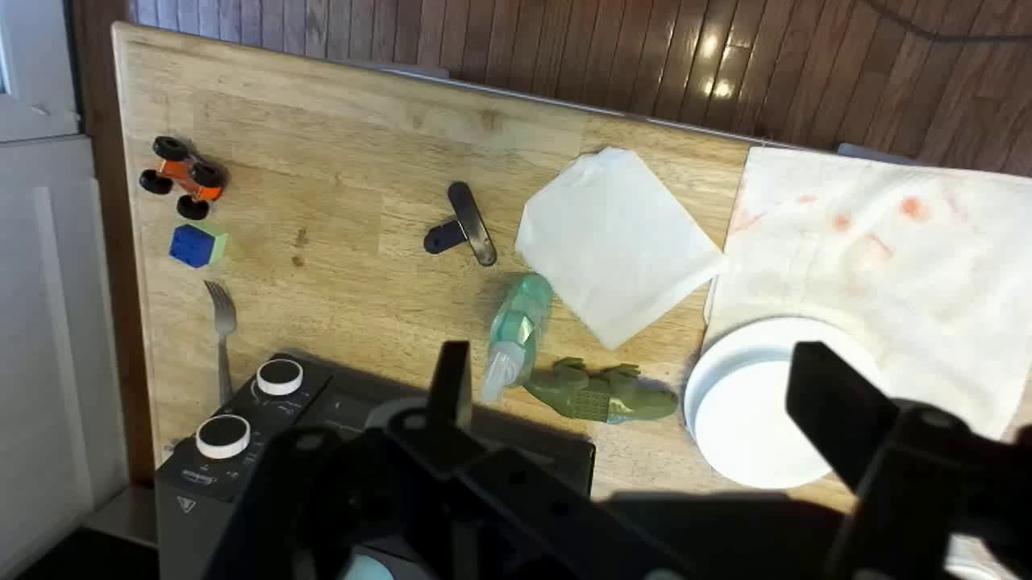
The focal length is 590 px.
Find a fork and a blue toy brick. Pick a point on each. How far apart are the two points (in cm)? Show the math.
Fork: at (220, 296), depth ≈ 66.2 cm
Blue toy brick: at (191, 240), depth ≈ 59.4 cm
Offset across the image ≈ 5.7 cm
Depth offset = 66.2 − 59.4 = 6.8 cm
Distance = √(offset across the image² + depth offset²) = √(5.7² + 6.8²) = 8.9 cm
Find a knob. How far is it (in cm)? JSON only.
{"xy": [223, 433], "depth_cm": 51.1}
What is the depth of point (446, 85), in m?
0.532
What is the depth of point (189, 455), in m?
0.497
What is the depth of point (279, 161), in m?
0.590
